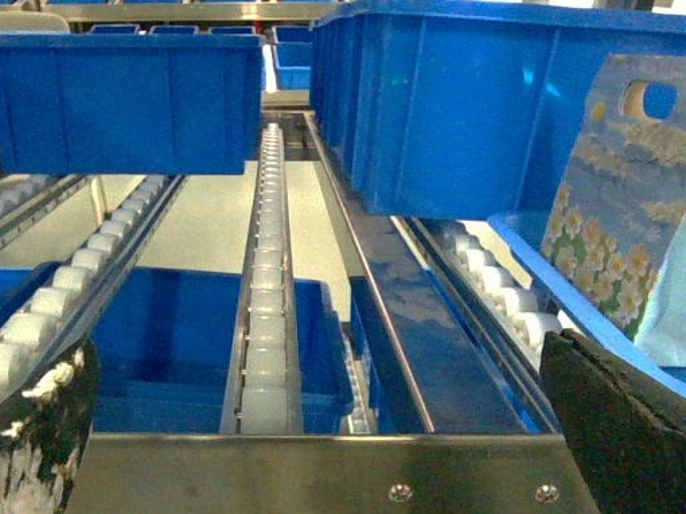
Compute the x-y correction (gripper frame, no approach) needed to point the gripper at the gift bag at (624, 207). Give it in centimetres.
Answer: Right by 18.1cm and down by 7.0cm.
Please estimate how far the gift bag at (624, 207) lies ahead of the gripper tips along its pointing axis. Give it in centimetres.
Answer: 18.6cm.
